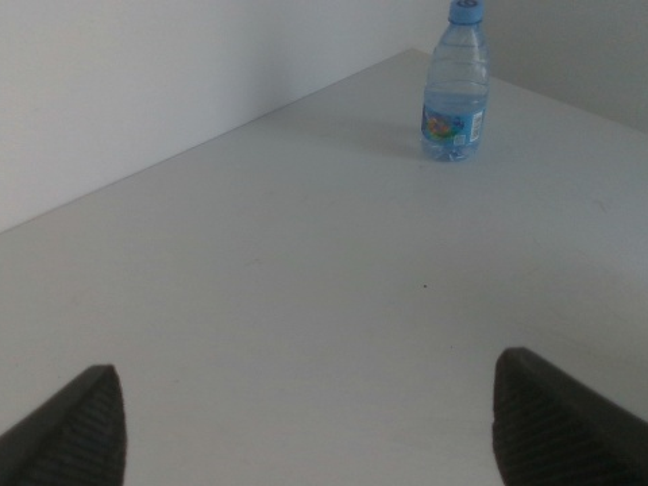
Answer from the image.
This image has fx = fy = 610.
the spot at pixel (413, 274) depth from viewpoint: 54 centimetres
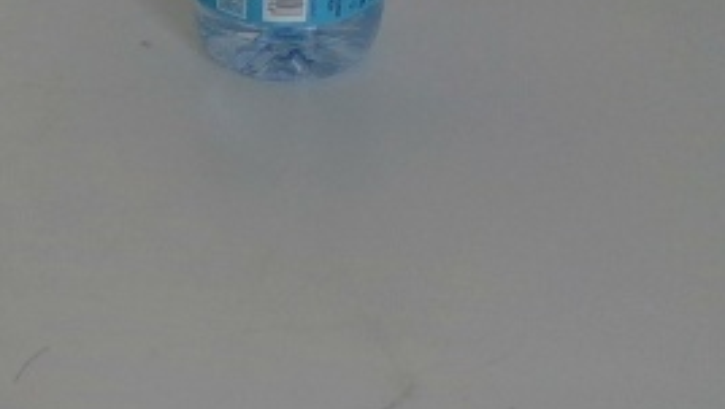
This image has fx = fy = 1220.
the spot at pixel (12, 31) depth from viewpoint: 42 centimetres
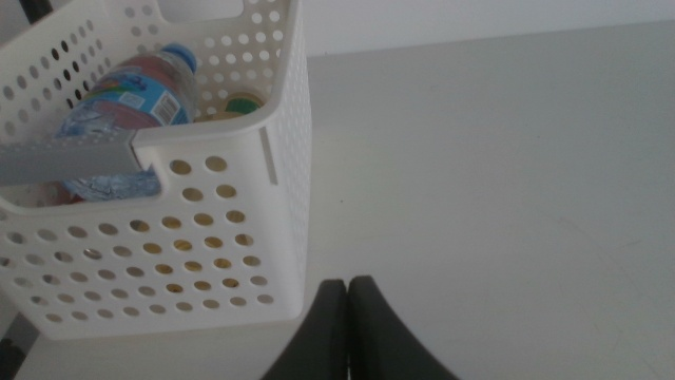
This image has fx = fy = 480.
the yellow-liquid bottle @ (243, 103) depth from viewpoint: 44 centimetres
